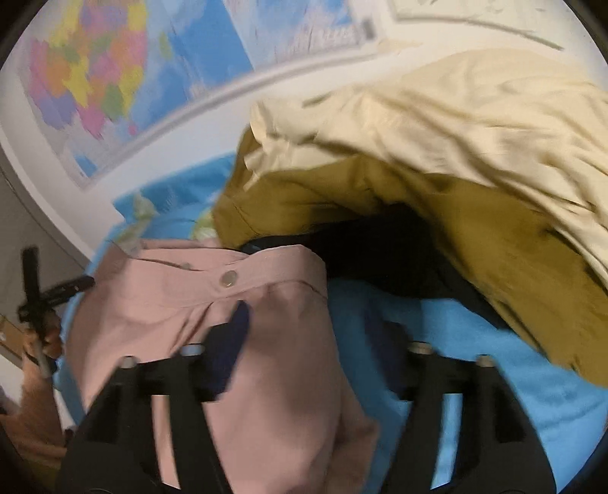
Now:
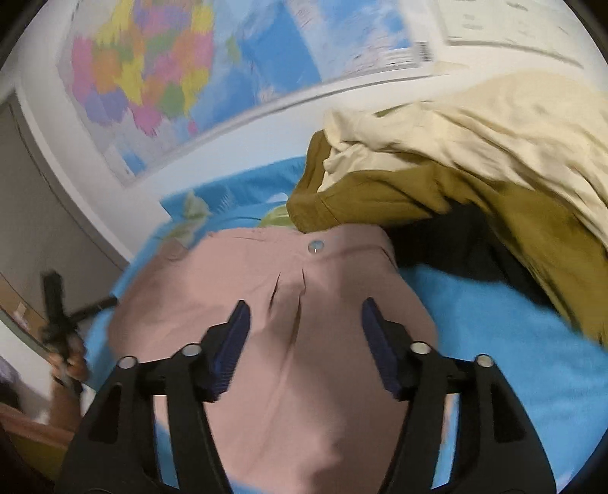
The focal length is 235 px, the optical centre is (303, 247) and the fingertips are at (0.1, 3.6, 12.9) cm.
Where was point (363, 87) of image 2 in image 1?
[298, 75]
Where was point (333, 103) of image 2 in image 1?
[264, 94]
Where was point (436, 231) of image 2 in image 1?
[377, 246]
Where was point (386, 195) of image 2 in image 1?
[305, 197]
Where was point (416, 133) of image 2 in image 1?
[343, 121]
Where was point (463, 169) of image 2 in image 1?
[398, 162]
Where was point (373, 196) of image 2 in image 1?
[292, 198]
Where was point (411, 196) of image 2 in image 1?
[332, 198]
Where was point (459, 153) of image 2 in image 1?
[395, 143]
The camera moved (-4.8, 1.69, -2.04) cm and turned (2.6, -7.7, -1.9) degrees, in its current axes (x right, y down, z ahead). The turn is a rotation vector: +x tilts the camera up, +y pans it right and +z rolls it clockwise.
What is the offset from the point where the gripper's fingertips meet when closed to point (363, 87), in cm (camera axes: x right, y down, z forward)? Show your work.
Match in image 1: (298, 75)
Lens distortion: too large to triangulate
Estimated depth ≈ 23.4 cm
Right of the camera ≈ 7.4 cm
Down from the camera ≈ -19.8 cm
Offset = (right, down, depth) - fingertips = (7.4, -19.8, 23.4) - (0.1, 3.6, 12.9) = (7.3, -23.4, 10.5) cm
Between the fingers? no
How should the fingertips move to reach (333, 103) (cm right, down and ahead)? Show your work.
Match in image 1: (264, 94)
Lens distortion: too large to triangulate
Estimated depth ≈ 26.6 cm
Right of the camera ≈ 4.0 cm
Down from the camera ≈ -19.1 cm
Offset = (right, down, depth) - fingertips = (4.0, -19.1, 26.6) - (0.1, 3.6, 12.9) = (3.9, -22.7, 13.7) cm
Between the fingers? no
